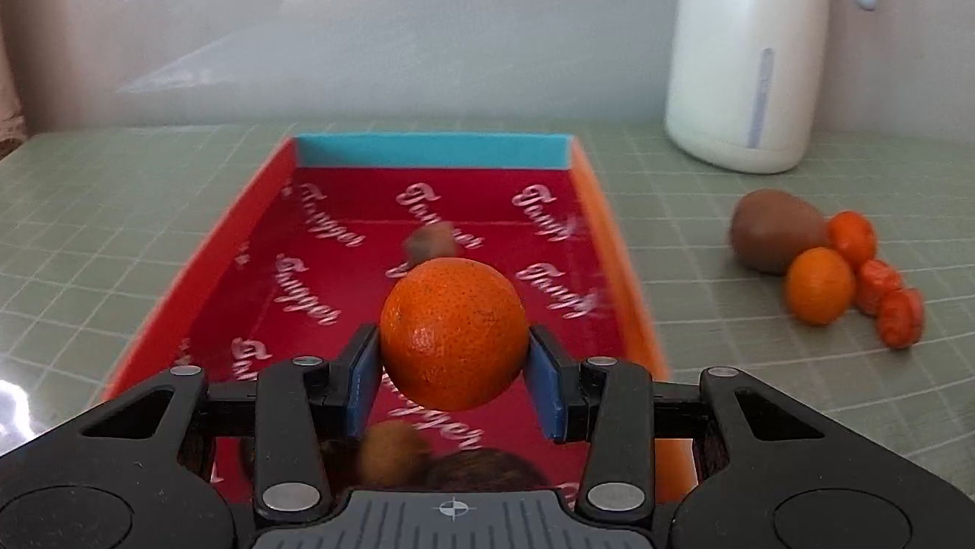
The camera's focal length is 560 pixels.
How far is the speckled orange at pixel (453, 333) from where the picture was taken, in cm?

11.9 cm or so.

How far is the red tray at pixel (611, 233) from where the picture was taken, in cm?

21.5 cm or so.

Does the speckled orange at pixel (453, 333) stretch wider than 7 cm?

No.

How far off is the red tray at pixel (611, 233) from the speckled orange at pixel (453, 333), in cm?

Just about 11.6 cm.

